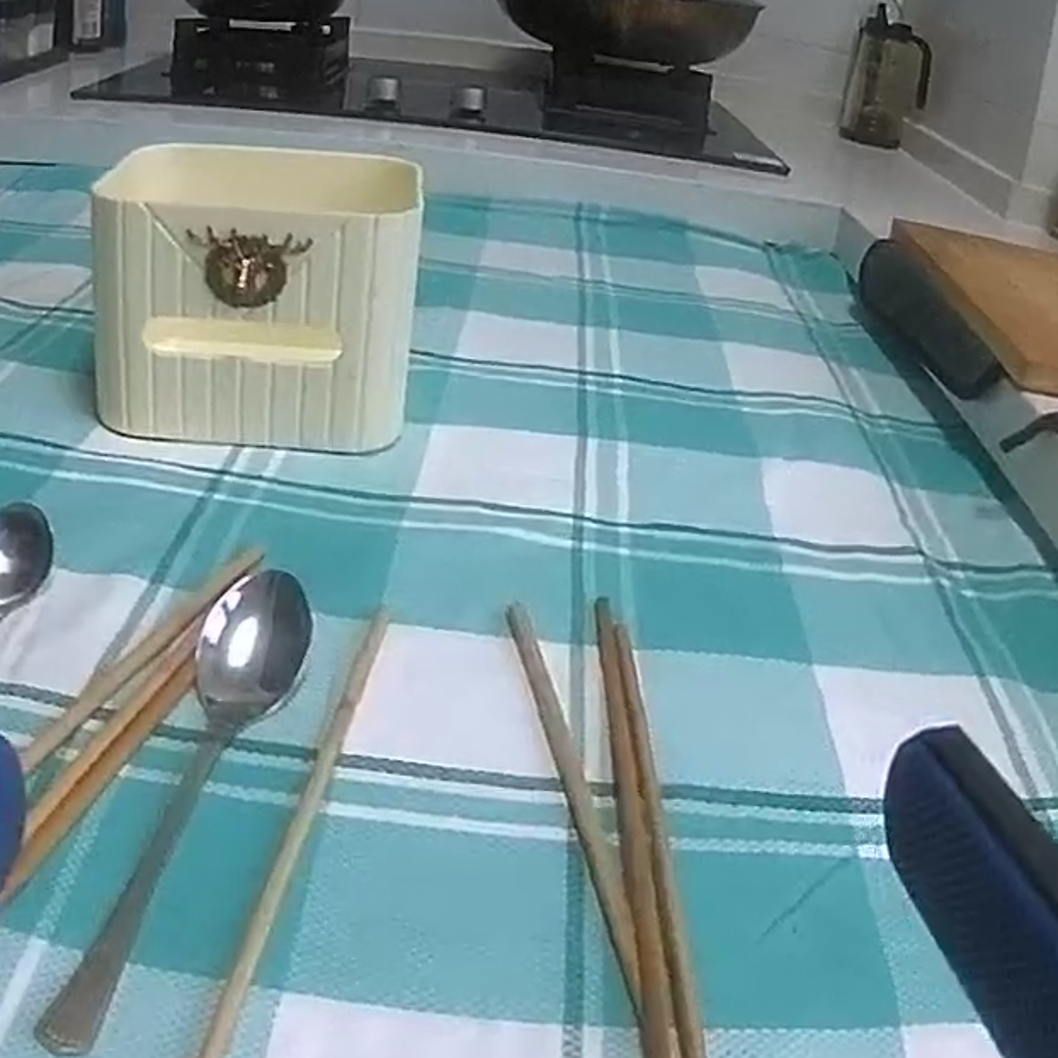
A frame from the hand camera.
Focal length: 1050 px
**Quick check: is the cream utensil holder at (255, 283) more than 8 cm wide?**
yes

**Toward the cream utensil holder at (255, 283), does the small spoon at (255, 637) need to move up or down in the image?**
up

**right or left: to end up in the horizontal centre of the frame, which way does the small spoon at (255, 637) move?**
right

